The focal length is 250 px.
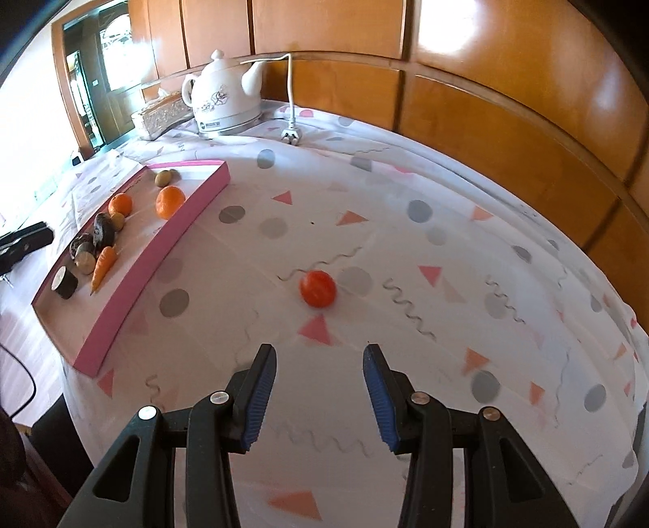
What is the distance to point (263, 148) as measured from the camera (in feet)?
1.051

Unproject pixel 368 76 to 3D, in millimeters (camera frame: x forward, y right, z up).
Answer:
(309, 85, 354)

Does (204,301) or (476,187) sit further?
(476,187)

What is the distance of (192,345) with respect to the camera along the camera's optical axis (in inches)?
7.12

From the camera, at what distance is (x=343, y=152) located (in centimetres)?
35.3

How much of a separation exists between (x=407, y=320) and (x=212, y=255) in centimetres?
19.4

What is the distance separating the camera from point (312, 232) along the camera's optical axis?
25.5 cm

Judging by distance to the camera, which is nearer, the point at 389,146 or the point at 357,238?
the point at 357,238

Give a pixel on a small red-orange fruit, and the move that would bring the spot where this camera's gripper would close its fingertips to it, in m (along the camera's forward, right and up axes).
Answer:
[318, 288], offset (0.063, -0.001, 0.033)

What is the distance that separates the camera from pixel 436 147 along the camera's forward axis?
1.088ft

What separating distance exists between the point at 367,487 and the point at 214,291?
20.2 cm

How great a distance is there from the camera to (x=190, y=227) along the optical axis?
25.6 centimetres

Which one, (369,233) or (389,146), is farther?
(389,146)

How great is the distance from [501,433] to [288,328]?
0.546ft

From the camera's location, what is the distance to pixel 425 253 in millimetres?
244

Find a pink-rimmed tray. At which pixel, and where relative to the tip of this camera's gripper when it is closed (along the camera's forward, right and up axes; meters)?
(162, 252), offset (0.093, -0.164, 0.070)

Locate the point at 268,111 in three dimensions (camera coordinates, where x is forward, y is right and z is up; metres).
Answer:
(0.457, -0.113, 0.389)

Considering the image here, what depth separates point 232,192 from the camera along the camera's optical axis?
0.960 feet

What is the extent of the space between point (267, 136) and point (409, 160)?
0.853 feet
